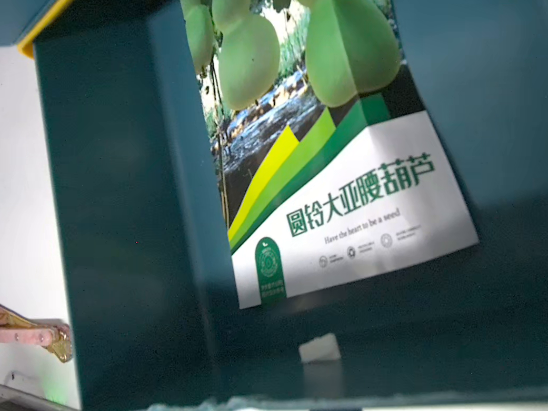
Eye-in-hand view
Q: How much is the distance from the pink-handled fork near (x=10, y=332) to the point at (x=315, y=74) (cm)?
A: Around 36.0 centimeters.
Q: Seen from the camera, which is farther off, the point at (x=507, y=93) or the point at (x=88, y=40)?
A: The point at (x=88, y=40).
Q: Compute the depth of the pink-handled fork near (x=10, y=332) in camera coordinates. (Unit: cm)
A: Around 35.0 centimeters.
Q: I'm trying to figure out if the green seed bag near (x=317, y=121) or the point at (x=86, y=209) is closer to the camera. Which?
A: The green seed bag near (x=317, y=121).
